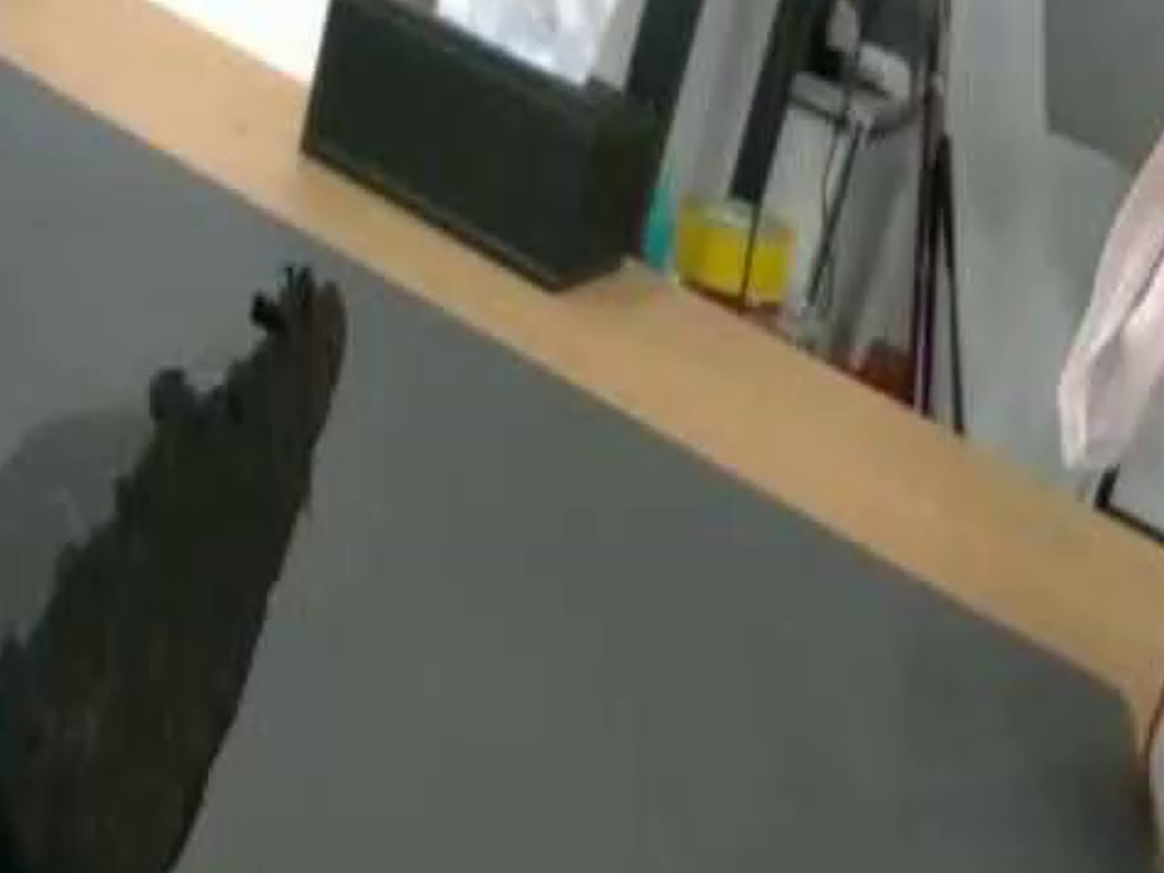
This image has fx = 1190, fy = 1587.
| the black tissue box at (530,163) real-world length | 23.7 cm |
| range to the black tissue box at (530,163) | 75.6 cm |
